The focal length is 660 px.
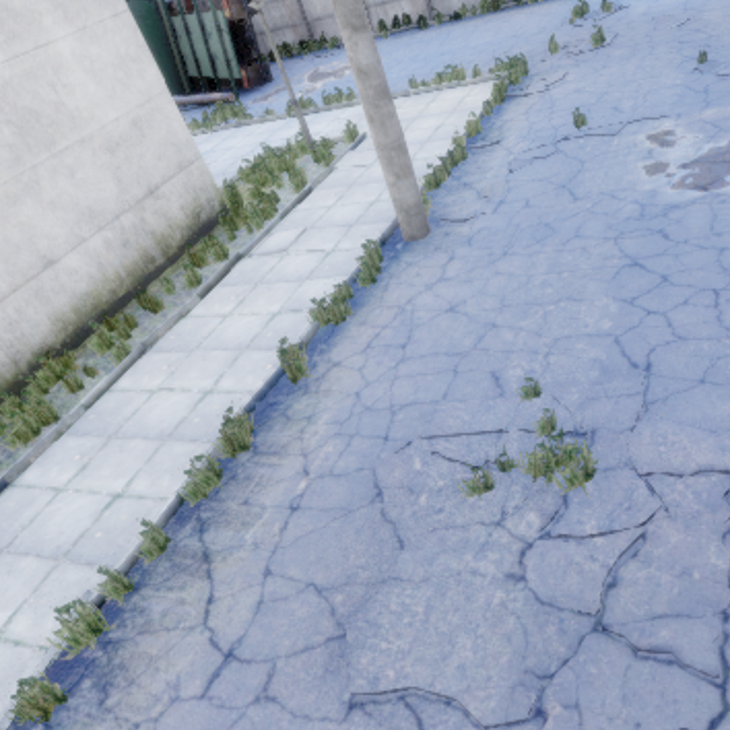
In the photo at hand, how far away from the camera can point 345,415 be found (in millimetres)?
8267

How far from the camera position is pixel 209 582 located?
6.69 meters

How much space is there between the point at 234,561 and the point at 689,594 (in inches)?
174

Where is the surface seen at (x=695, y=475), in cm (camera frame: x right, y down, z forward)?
(305, 100, 563)

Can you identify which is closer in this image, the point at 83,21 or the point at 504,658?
the point at 504,658

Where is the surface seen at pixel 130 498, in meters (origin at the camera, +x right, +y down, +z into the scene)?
(-2.78, 1.66, 8.35)

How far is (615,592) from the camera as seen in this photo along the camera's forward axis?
4.95 meters

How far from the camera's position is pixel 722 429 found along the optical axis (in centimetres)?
596

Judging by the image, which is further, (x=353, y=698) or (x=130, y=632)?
(x=130, y=632)

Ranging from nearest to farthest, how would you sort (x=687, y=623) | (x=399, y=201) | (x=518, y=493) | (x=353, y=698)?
(x=687, y=623) < (x=353, y=698) < (x=518, y=493) < (x=399, y=201)

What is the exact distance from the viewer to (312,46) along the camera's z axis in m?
29.7

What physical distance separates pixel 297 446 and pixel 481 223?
18.3ft

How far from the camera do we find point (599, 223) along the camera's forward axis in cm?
1019

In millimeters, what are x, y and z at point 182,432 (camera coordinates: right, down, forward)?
(-2369, 950, 9198)

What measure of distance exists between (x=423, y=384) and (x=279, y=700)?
164 inches

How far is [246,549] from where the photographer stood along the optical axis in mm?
6898

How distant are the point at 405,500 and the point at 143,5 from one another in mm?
28420

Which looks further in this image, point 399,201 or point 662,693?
point 399,201

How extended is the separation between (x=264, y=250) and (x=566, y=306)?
6.80m

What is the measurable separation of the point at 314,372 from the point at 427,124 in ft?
32.8

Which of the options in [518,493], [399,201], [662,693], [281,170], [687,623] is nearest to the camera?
[662,693]

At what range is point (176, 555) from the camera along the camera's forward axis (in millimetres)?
7195

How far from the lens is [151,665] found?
6.06 m
